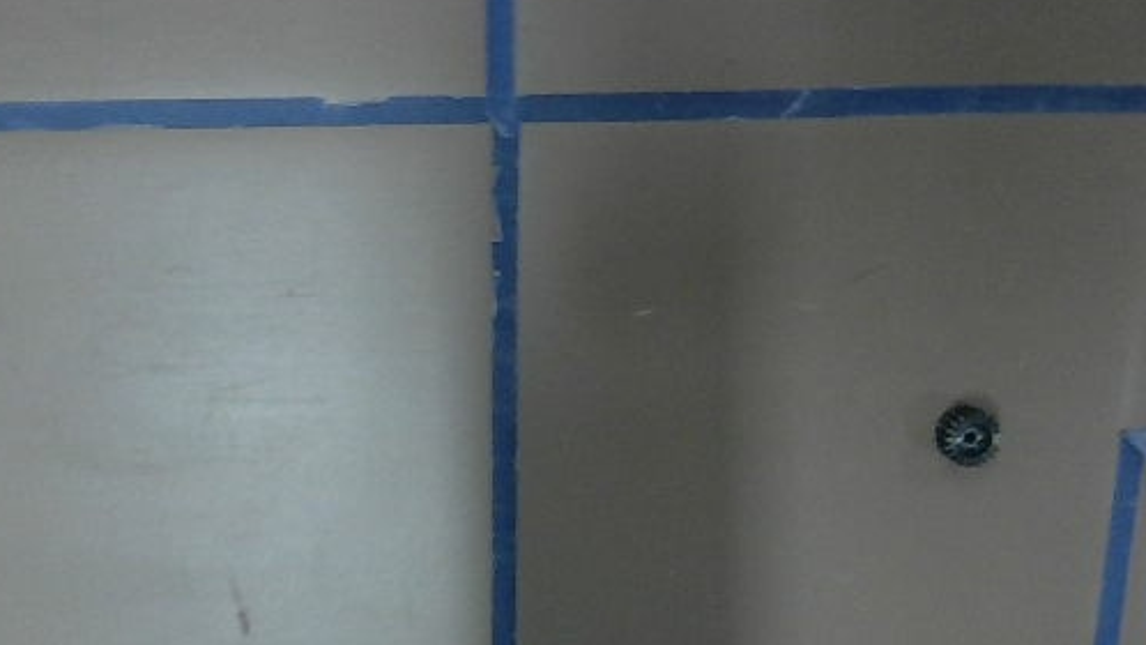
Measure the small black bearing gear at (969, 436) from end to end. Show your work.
Actual size ~ 2.4 cm
Opposite edges: (945, 412), (991, 457)
Size in the image = sqrt((991 - 945)**2 + (457 - 412)**2) = 64 px
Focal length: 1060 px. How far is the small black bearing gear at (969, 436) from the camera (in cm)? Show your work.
Distance from the camera = focal length * actual size / size in the image = 1060 * 2.4 / 64 = 39.8 cm
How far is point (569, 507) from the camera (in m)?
0.390
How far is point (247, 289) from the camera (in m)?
0.370
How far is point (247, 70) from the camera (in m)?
0.353
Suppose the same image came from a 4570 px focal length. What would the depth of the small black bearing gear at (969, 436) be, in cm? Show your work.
Distance from the camera = focal length * actual size / size in the image = 4570 * 2.4 / 64 = 171.4 cm
